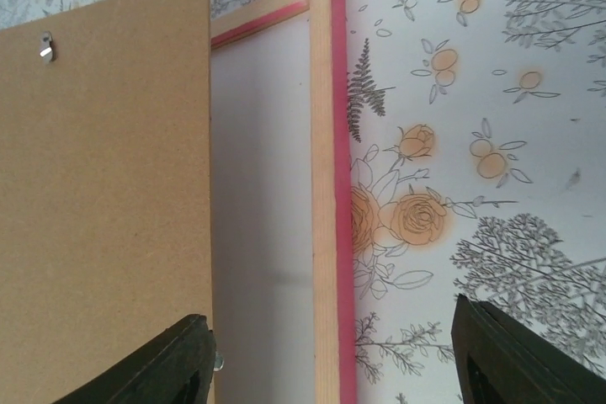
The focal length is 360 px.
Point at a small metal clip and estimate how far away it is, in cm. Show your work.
Position in the image: (45, 48)
Edges: (47, 31), (47, 63)
Size in pixels = 63 - 31 = 32 px
Actual size ~ 1.9 cm
Distance = focal length * actual size / size in pixels = 360 * 1.9 / 32 = 21.4 cm
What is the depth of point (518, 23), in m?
0.17
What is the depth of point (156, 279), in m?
0.17
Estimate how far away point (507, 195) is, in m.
0.16
